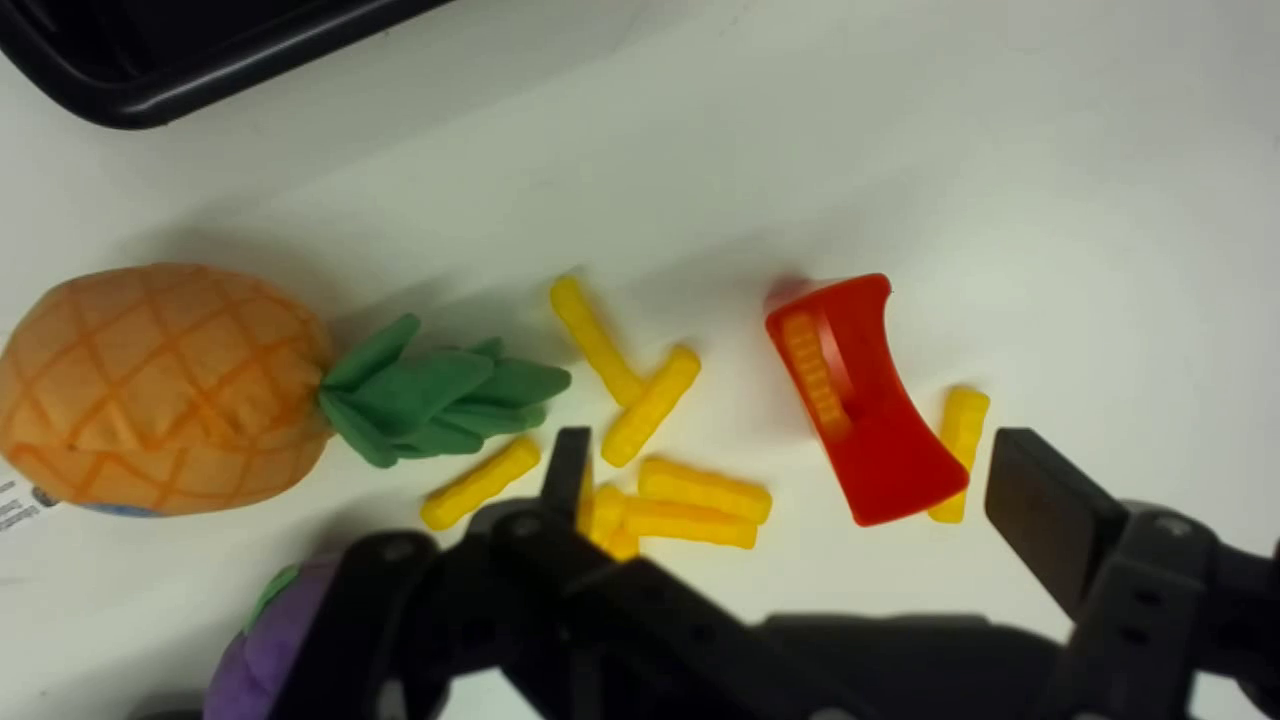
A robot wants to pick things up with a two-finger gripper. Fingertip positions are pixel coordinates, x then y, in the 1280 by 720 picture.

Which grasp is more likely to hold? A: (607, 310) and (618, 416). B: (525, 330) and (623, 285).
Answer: B

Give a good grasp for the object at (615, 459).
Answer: [[581, 406], [645, 320]]

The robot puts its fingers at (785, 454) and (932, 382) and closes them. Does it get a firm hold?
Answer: Yes

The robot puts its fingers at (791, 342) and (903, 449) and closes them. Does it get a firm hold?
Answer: No

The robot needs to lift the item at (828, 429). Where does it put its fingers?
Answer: [[765, 411], [910, 346]]

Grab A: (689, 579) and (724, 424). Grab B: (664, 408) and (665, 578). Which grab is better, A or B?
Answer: A

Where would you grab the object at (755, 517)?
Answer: [[679, 556], [692, 438]]

